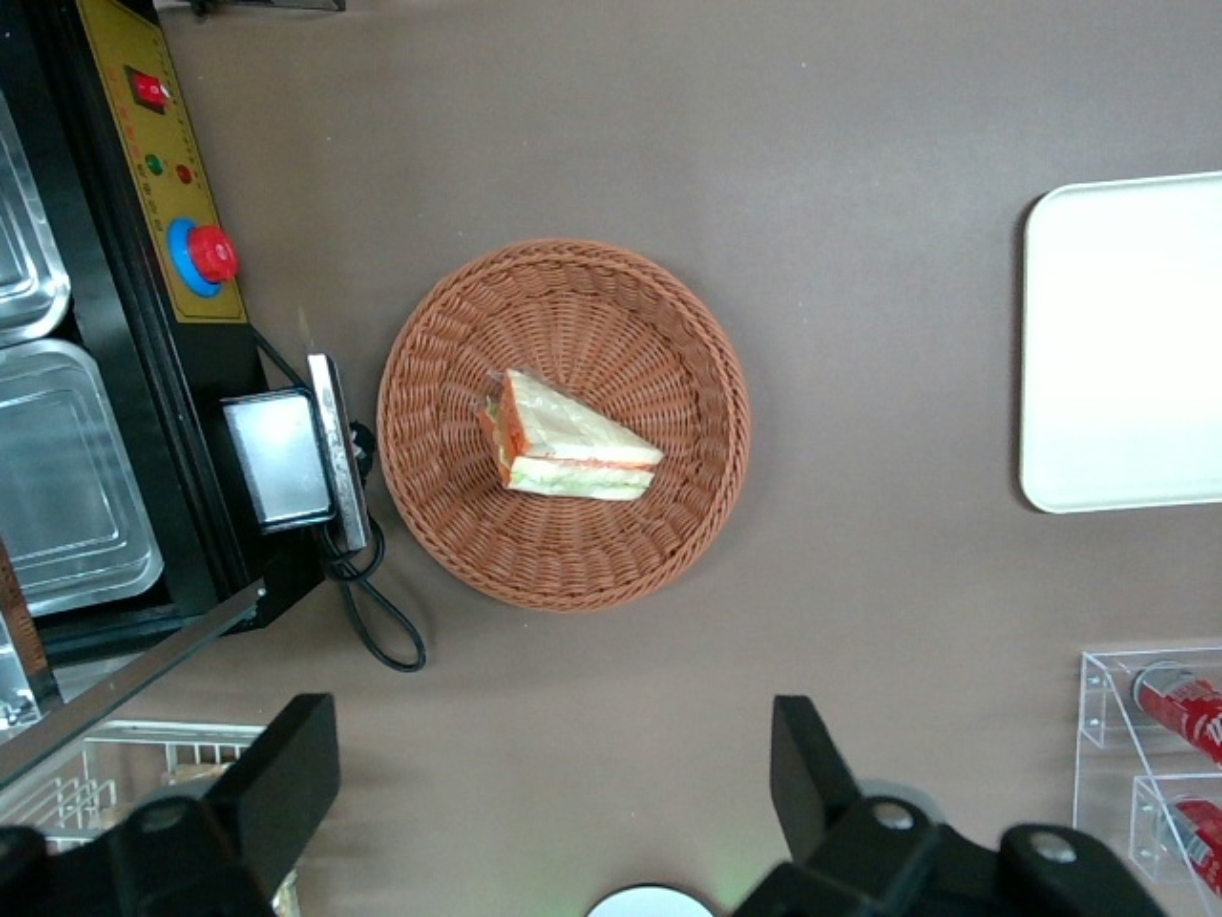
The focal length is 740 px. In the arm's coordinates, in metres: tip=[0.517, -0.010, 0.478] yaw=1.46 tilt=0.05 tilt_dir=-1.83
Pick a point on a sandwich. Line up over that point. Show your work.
Sandwich: pixel (558, 447)
Going straight down, the gripper lands at: (623, 452)
Gap right in the picture ≈ -0.042 m
Gap up in the picture ≈ 0.010 m
Picture right, in the arm's axes = (cos(yaw), sin(yaw)) = (cos(1.46), sin(1.46)) = (0.111, 0.994)
Picture up, in the arm's axes = (-sin(yaw), cos(yaw)) = (-0.994, 0.111)
Move = gap right × picture right + gap up × picture up = -0.042 × (0.111, 0.994) + 0.010 × (-0.994, 0.111) = (-0.015, -0.041) m
New position = tip + move = (0.517, -0.010) + (-0.015, -0.041) = (0.502, -0.051) m
Length of the move = √((-0.015)² + (-0.041)²) = 0.044 m
Lined up before moving (within 0.02 m)? 0.044 ≥ 0.02, so no
